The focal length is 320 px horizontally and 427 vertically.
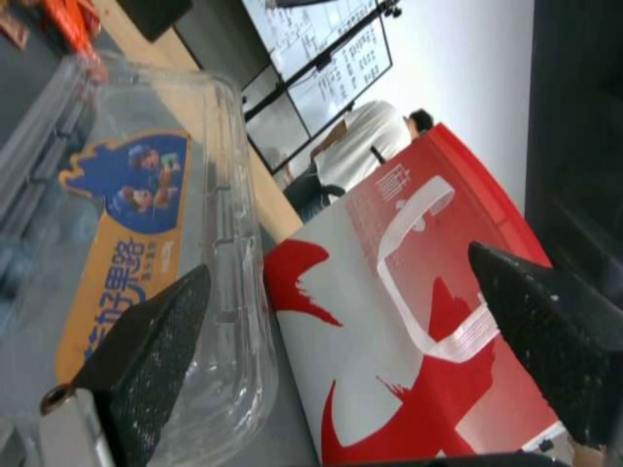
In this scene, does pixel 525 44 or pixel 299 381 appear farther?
pixel 525 44

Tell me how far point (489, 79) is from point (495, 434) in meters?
3.500

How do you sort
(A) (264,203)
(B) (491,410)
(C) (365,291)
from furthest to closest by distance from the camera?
1. (A) (264,203)
2. (C) (365,291)
3. (B) (491,410)

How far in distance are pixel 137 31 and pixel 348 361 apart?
1.360ft

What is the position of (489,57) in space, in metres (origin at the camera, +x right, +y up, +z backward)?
(1.692, 1.263, -2.959)

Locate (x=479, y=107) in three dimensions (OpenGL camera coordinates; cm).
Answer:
(175.5, 99.4, -326.7)

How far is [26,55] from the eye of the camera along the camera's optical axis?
22.0cm

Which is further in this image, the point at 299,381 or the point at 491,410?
the point at 299,381

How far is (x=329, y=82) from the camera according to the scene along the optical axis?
2622 millimetres

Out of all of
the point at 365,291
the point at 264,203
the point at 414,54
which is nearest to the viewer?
the point at 365,291

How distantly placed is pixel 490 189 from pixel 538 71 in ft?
12.388

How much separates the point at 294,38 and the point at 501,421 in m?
2.429

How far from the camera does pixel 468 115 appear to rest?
329.2cm

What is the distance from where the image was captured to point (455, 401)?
0.948 ft

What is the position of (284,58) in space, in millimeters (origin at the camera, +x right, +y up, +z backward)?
(-207, 1018, -2408)

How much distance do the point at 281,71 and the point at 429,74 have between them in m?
1.399

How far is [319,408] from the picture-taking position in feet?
1.162

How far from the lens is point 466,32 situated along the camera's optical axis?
275.6 centimetres

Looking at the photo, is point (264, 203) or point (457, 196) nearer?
point (457, 196)

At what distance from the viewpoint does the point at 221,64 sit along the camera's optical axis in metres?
2.435

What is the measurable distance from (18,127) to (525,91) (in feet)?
13.491

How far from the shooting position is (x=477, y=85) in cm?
310.5

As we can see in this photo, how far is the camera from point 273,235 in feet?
1.884
